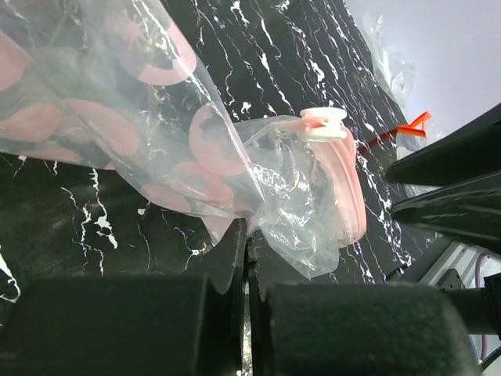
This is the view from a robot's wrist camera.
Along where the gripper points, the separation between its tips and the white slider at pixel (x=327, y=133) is 26 mm.
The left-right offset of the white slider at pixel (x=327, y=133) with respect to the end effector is 36 mm to the right.
